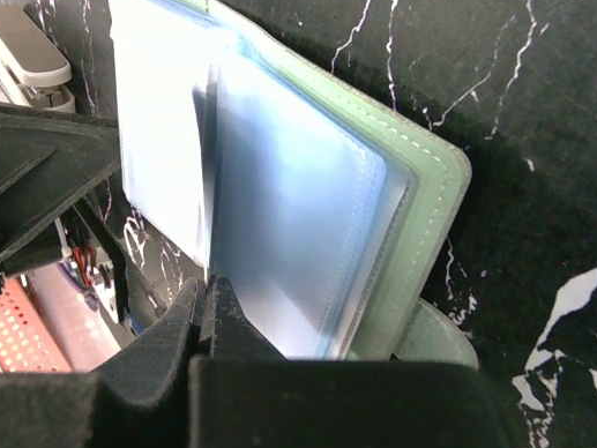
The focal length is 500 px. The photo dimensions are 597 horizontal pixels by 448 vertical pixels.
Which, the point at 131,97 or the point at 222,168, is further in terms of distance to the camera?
the point at 131,97

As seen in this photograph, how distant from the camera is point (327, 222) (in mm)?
129

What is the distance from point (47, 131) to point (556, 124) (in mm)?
189

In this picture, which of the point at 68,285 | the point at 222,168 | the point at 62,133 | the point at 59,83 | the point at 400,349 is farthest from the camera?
the point at 68,285

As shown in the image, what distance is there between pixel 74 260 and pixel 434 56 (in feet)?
1.147

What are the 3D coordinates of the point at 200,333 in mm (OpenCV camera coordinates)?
(-21, 23, 103)

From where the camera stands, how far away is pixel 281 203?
0.464ft

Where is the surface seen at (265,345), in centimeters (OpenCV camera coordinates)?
(-0.6, 2.2, 8.9)

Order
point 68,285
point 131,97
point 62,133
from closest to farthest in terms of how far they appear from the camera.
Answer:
point 131,97, point 62,133, point 68,285

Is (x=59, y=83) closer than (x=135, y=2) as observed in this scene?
No

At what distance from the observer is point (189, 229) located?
18.6 centimetres

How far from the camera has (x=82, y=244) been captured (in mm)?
373

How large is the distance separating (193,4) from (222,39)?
0.027 m

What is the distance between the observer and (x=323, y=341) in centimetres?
14.6

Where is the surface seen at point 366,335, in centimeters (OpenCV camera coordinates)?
(1.7, 2.9, 13.5)

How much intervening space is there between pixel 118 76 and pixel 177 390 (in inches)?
6.13

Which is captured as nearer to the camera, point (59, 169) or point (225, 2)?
point (225, 2)

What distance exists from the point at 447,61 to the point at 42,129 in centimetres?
17.0

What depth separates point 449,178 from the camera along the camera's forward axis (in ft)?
0.340

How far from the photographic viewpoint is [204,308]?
114 millimetres

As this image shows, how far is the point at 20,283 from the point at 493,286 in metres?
0.819

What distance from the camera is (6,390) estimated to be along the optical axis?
3.0cm

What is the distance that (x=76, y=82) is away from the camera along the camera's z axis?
0.906ft
